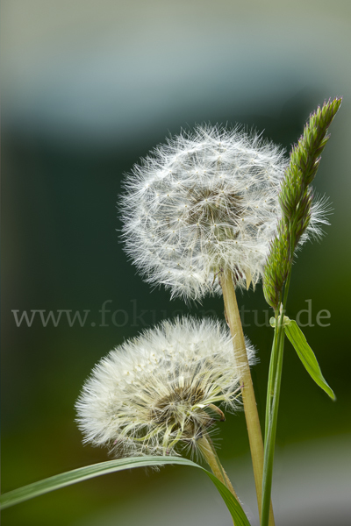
- Sanity check: how long is the white fluffy seed cluster near (161, 389) really? Reply in plain English.
- I'd say 46 millimeters.
- Range to the green grass leaf near (307, 356)? Reply in plain English.
- About 155 millimeters from the camera.
- How wide is the green grass leaf near (307, 356) from the gripper's point of view? Reply in plain English.
- It's about 4 millimeters across.
